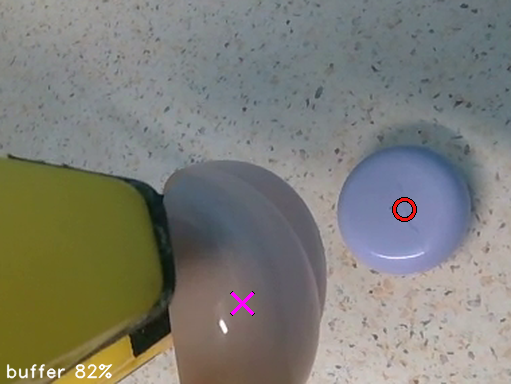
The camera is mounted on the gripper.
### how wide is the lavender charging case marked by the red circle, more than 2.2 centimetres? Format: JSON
{"result": true}

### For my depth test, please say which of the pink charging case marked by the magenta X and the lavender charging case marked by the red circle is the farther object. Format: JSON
{"result": "lavender charging case"}

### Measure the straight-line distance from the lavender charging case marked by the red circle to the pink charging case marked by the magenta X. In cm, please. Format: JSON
{"result_cm": 13.0}

